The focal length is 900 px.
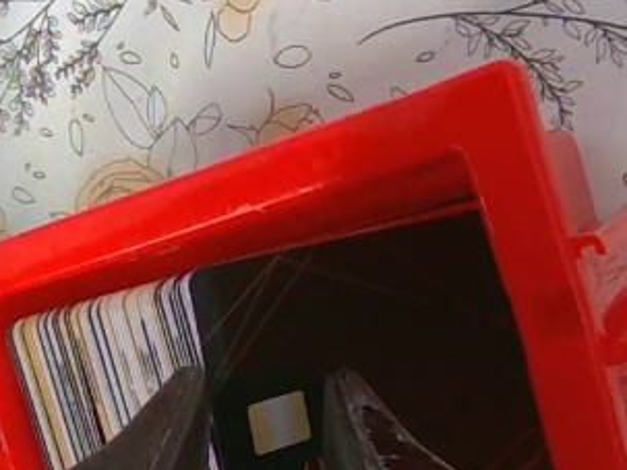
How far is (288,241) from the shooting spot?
0.151 m

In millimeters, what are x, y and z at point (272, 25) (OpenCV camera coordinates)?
(-10, -50, 219)

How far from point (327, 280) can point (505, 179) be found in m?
0.034

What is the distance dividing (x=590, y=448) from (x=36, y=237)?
0.099m

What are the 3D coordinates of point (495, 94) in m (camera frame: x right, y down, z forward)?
(0.024, -0.019, 0.122)

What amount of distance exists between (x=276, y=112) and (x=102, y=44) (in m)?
0.056

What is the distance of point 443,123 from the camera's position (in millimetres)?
126

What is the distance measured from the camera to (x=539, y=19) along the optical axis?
19.1 centimetres

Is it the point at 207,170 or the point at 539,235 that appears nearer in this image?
the point at 539,235

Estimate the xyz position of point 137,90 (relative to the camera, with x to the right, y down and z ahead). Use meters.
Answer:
(-0.047, -0.038, 0.238)

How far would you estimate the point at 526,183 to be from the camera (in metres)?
0.122

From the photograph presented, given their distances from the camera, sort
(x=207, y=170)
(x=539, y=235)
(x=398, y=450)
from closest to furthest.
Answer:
(x=398, y=450) → (x=539, y=235) → (x=207, y=170)

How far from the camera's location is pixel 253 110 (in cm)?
22.4

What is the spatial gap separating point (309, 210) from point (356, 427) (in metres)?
0.041

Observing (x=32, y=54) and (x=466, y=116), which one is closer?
(x=466, y=116)

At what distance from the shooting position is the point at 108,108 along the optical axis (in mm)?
243

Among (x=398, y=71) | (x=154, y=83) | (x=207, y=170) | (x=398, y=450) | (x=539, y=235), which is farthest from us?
(x=154, y=83)

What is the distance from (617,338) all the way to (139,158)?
0.485 ft

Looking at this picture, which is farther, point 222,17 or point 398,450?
point 222,17

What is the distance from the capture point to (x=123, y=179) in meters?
0.244

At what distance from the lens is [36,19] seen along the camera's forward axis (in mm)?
250

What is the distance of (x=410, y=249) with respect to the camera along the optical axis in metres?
0.144

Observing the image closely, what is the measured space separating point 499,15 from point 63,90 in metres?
0.123
